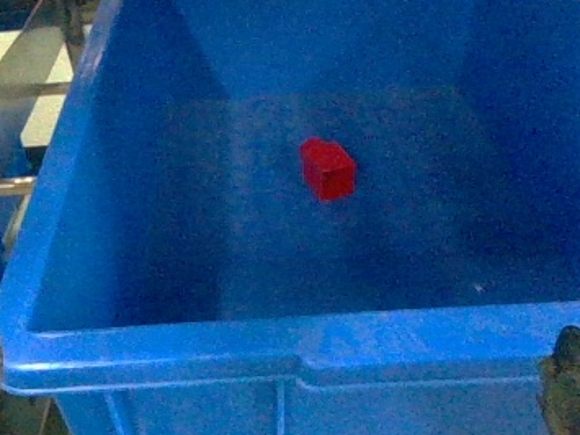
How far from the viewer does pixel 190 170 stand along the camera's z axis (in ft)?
1.965

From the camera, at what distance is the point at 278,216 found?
55.5 cm

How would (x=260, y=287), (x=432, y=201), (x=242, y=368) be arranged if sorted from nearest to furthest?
(x=242, y=368)
(x=260, y=287)
(x=432, y=201)

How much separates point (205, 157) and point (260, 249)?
133 mm

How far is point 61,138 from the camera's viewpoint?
1.112 ft

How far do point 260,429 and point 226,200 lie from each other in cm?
31.4

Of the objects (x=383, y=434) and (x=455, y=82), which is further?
(x=455, y=82)

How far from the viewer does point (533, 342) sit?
0.235m

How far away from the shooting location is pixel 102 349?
23.2 cm

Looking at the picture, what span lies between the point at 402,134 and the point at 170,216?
241 millimetres

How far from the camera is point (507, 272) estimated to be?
1.657 ft

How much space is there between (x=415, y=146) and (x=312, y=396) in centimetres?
40.4

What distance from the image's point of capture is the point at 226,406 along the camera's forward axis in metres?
0.264

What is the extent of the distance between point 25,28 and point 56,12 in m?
0.144

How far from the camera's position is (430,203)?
56.5cm

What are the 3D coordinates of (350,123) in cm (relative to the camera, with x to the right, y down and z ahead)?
(5.9, -9.4, 65.5)

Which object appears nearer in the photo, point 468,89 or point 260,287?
point 260,287

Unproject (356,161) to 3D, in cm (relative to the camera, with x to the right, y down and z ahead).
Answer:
(6.1, -5.3, 61.0)

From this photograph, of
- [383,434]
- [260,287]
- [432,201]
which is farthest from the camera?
[432,201]

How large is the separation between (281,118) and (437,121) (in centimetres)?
15.2

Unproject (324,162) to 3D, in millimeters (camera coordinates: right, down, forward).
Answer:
(29, -47, 561)

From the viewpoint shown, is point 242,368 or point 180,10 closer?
point 242,368

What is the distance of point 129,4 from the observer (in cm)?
51.0
